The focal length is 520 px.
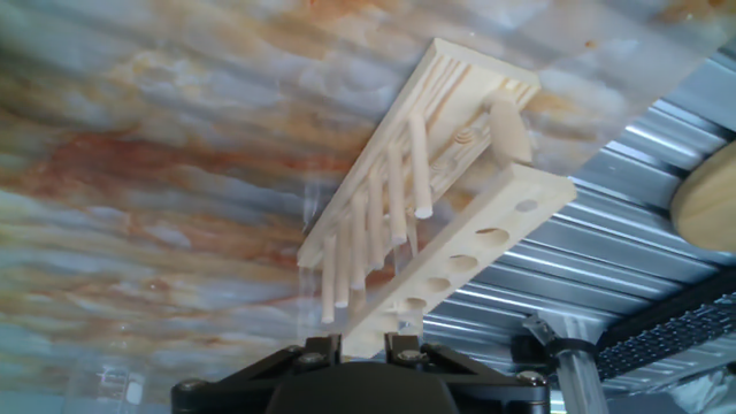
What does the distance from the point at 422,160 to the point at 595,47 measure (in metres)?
0.108

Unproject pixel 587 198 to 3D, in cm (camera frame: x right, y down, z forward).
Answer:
(16.0, -0.3, 38.7)

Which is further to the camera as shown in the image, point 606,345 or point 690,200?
point 606,345

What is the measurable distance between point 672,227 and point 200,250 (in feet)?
1.261

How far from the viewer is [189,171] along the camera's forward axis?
1.139ft

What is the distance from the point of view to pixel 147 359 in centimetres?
63.7

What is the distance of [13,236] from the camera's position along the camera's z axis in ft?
1.325

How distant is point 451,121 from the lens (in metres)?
0.296

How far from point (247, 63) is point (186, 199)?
13.6cm

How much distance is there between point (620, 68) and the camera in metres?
0.285

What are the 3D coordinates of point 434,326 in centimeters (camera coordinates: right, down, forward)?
(7.0, 13.8, 58.1)

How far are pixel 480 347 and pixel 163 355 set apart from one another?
1.259 ft

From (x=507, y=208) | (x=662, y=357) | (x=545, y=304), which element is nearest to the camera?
(x=507, y=208)

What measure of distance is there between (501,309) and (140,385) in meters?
0.425

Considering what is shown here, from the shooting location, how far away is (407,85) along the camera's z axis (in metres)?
0.285

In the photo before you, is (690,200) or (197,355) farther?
(197,355)

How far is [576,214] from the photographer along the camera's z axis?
1.324 ft

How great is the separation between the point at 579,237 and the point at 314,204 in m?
0.221

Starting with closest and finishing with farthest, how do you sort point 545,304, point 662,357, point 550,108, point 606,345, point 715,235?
1. point 550,108
2. point 715,235
3. point 545,304
4. point 606,345
5. point 662,357

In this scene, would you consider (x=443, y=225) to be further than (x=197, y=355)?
No

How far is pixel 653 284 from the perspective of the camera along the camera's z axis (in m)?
0.506

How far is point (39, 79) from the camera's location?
280 mm

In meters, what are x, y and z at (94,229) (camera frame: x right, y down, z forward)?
(-0.212, 0.021, 0.400)
